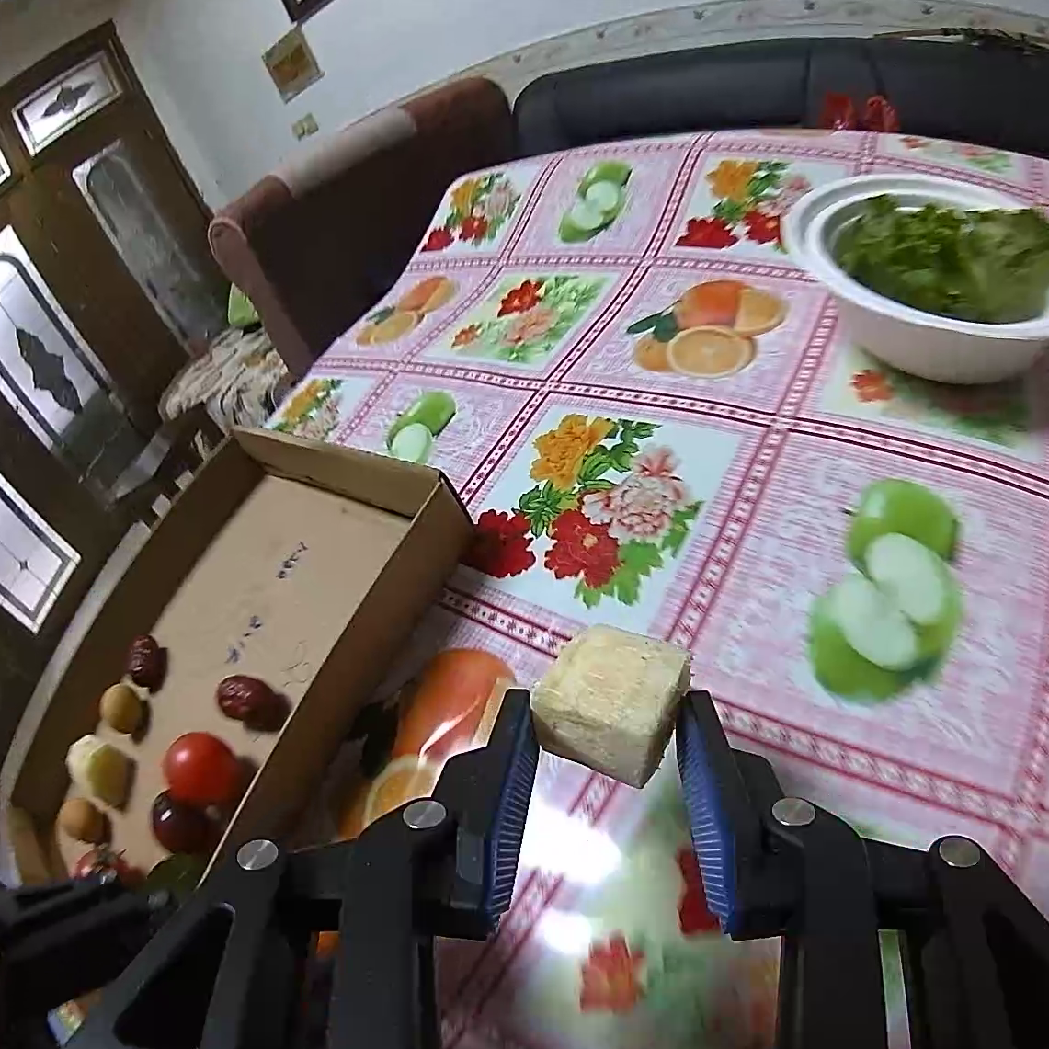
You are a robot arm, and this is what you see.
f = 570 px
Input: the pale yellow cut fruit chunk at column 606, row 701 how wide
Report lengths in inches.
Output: It measures about 1.1 inches.
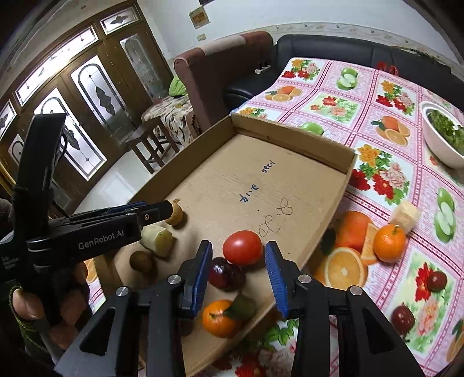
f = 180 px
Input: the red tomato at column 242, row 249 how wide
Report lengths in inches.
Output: It measures about 1.4 inches.
